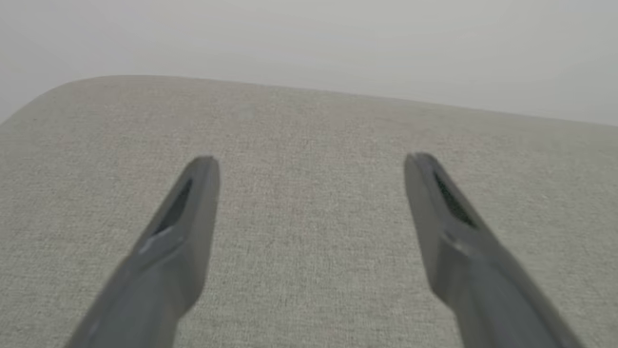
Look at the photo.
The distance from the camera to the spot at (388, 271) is 28.3 cm.
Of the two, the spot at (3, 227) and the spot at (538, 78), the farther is the spot at (538, 78).
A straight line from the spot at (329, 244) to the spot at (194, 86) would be 23.9 cm long.
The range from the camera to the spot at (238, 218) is 30.8 cm.
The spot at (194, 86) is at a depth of 45.2 cm.
